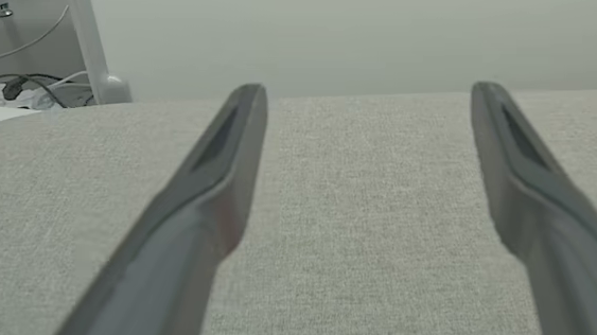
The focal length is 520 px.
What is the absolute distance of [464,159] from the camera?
0.368 m

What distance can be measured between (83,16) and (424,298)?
57.1 cm

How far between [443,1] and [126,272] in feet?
2.027

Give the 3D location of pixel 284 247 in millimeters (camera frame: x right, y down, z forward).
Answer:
(-8, 45, 320)

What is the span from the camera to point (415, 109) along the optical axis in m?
0.435

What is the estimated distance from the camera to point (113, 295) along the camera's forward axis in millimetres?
68

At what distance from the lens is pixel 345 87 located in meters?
0.708

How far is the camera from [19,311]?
0.305m

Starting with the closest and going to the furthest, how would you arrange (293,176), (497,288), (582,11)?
(497,288)
(293,176)
(582,11)

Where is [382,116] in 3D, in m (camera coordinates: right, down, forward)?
(0.070, -0.043, 0.428)

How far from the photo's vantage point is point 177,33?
0.668 m

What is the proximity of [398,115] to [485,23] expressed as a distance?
29.2 centimetres

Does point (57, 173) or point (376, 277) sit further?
point (57, 173)

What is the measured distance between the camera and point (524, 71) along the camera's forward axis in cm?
67.3

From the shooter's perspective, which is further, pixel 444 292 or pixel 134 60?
pixel 134 60

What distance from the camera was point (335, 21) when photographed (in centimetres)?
64.1

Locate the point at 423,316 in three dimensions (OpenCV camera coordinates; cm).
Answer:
(6.5, 7.5, 28.0)

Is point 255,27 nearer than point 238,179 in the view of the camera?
No

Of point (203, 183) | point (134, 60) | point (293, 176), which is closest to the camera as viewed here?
point (203, 183)

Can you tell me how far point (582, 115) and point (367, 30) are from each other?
0.310 m

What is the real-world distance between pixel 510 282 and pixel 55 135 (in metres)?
0.358

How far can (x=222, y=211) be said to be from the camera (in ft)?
0.273

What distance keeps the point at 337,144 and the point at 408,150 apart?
5.3 cm
